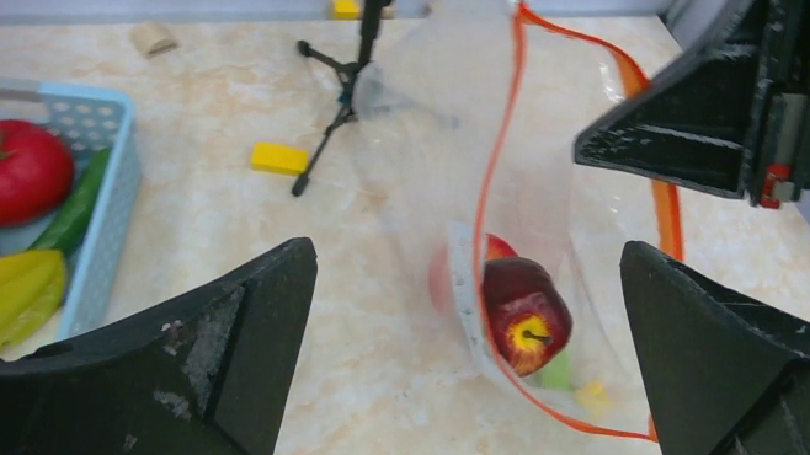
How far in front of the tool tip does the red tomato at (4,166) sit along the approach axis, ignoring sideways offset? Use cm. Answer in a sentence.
Counting only the direction the gripper points, the red tomato at (4,166) is ahead of the jaw tips by 16.6 cm.

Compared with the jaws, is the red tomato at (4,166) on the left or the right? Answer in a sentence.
To bring the tool in line with the red tomato at (4,166), nudge it left.

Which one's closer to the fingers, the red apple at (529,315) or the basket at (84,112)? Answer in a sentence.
Measured against the red apple at (529,315) and the basket at (84,112), the gripper tips sit closer to the red apple.

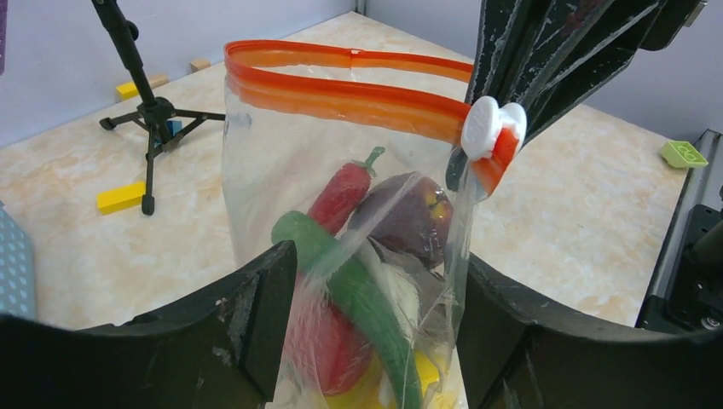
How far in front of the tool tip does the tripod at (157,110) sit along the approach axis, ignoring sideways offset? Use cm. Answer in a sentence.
Counting only the direction the gripper points, the tripod at (157,110) is ahead of the jaw tips by 28.3 cm.

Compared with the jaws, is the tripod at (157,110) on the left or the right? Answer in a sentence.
To bring the tool in line with the tripod at (157,110), nudge it left.

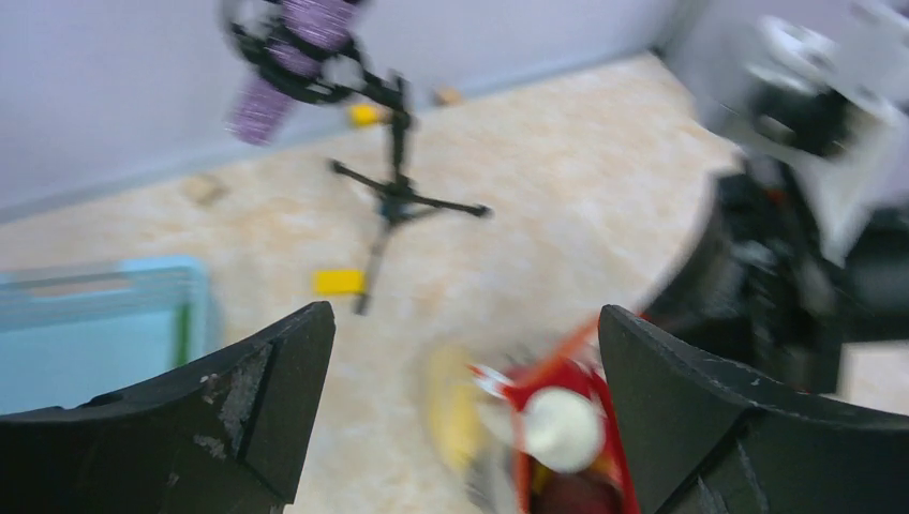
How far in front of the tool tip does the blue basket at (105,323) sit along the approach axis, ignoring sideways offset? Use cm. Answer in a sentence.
Counting only the direction the gripper points, the blue basket at (105,323) is ahead of the jaw tips by 15.1 cm.

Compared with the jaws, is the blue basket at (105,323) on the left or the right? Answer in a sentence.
To bring the tool in line with the blue basket at (105,323), nudge it left.

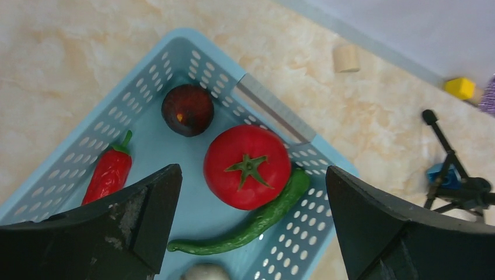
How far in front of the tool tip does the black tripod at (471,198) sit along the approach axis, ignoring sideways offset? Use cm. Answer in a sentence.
Counting only the direction the gripper points, the black tripod at (471,198) is ahead of the jaw tips by 5.4 cm.

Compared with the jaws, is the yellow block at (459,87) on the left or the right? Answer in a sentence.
To bring the tool in line with the yellow block at (459,87), nudge it right.

